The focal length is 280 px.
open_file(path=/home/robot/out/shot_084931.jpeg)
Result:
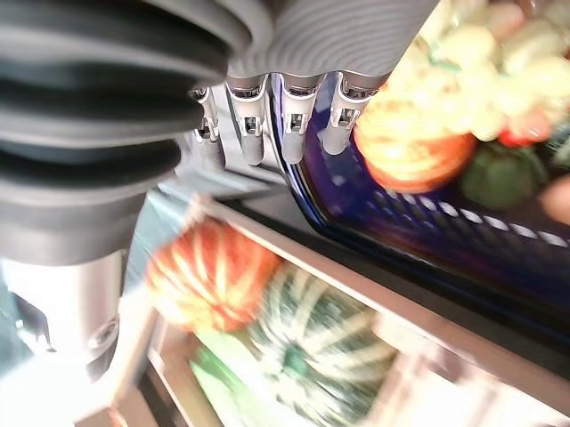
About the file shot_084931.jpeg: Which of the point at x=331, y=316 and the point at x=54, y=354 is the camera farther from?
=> The point at x=331, y=316
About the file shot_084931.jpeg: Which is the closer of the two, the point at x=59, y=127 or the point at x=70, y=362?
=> The point at x=59, y=127
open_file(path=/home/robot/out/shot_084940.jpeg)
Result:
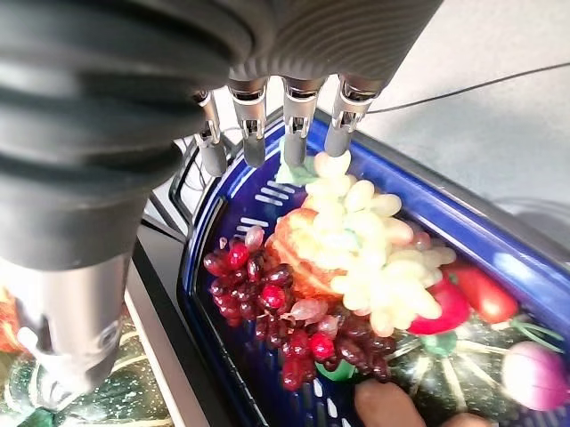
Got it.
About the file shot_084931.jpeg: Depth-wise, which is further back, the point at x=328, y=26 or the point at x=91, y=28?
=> The point at x=328, y=26
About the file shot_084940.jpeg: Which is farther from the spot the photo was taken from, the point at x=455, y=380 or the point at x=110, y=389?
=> The point at x=455, y=380
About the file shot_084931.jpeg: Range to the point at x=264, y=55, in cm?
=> About 7.7 cm
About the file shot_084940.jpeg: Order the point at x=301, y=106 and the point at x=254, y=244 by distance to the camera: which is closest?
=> The point at x=301, y=106
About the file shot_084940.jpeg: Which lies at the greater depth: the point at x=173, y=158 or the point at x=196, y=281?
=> The point at x=196, y=281
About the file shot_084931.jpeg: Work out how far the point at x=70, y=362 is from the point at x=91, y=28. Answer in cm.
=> About 7.4 cm
